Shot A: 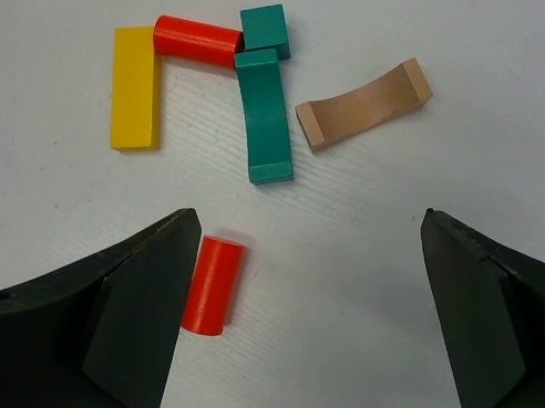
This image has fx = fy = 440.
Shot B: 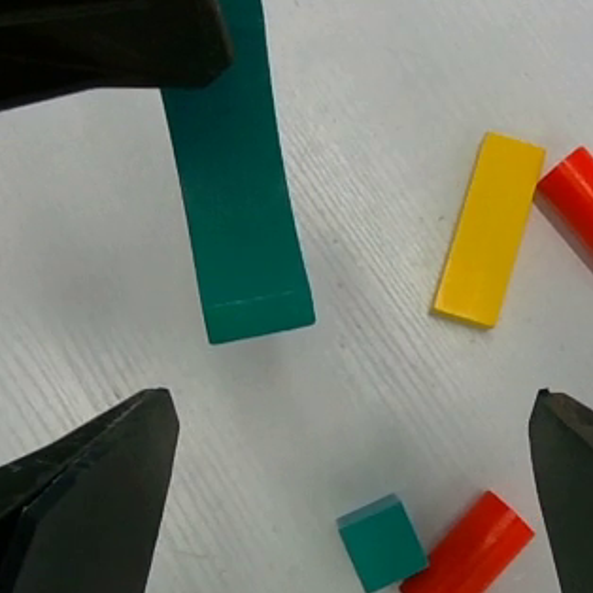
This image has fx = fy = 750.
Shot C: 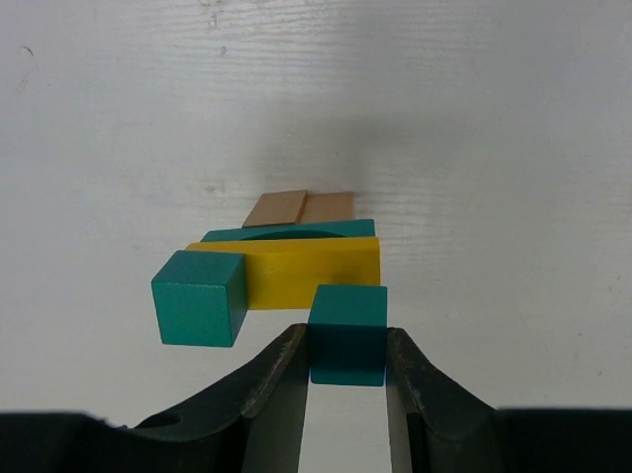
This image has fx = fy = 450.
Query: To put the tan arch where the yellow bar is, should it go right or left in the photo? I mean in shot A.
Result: left
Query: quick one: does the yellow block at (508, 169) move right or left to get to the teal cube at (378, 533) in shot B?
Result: left
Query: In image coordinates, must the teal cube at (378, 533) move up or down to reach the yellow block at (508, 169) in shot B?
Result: up
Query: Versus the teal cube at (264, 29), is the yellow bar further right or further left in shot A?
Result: left
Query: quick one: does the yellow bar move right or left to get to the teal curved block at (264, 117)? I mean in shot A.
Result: right
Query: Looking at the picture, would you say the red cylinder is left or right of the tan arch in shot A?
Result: left
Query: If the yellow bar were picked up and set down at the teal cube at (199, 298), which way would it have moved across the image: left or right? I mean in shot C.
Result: left
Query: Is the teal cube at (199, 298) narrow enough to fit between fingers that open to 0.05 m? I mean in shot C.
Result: Yes.
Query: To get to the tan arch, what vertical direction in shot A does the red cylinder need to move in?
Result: down
